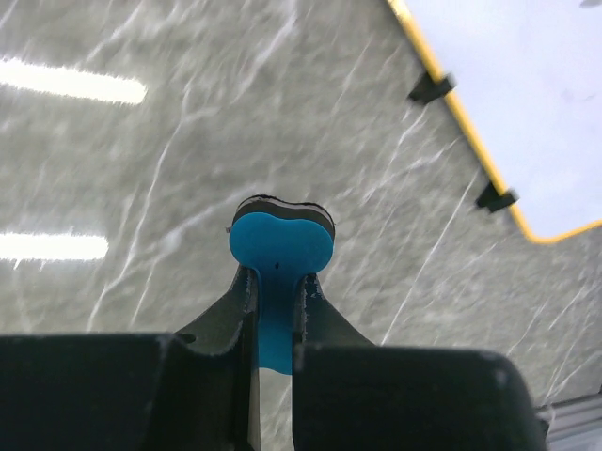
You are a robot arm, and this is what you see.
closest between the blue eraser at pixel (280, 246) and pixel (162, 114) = The blue eraser at pixel (280, 246).
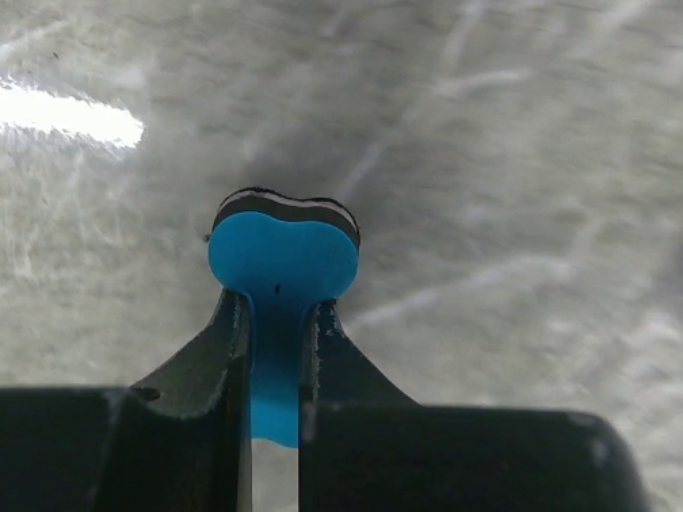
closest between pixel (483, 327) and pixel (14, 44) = Pixel (14, 44).
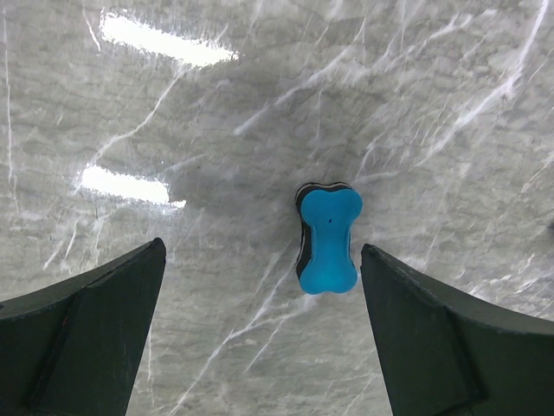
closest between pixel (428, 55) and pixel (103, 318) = Pixel (103, 318).
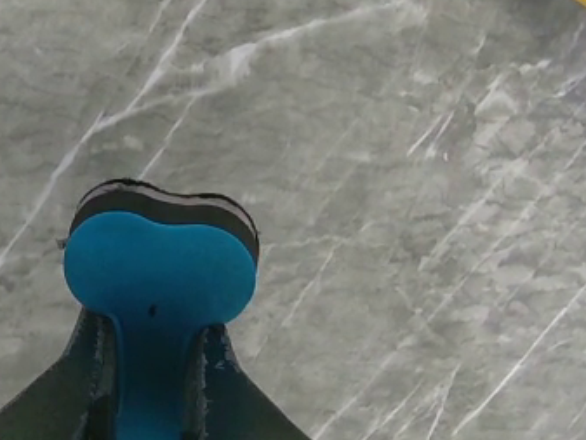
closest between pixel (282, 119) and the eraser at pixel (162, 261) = The eraser at pixel (162, 261).
